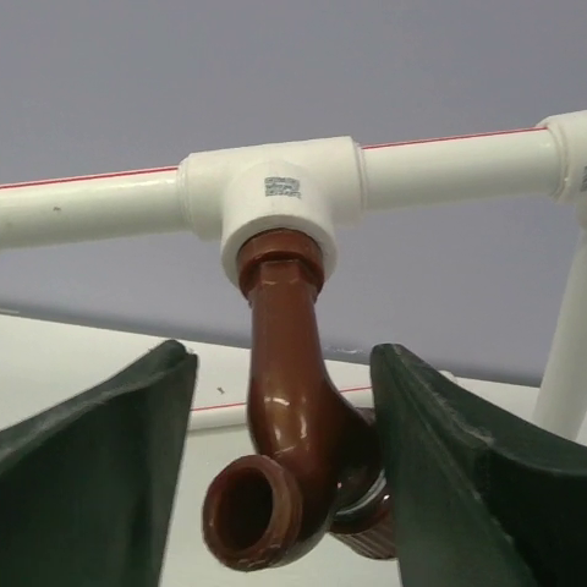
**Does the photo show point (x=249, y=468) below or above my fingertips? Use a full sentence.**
In the photo, point (x=249, y=468) is below the fingertips.

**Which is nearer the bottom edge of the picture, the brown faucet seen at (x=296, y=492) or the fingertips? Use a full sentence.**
The brown faucet seen at (x=296, y=492) is nearer the bottom of the picture than the fingertips.

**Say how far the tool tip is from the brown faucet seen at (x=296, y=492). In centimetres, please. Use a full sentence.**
Right now, the brown faucet seen at (x=296, y=492) is 5.4 centimetres from the gripper tips.

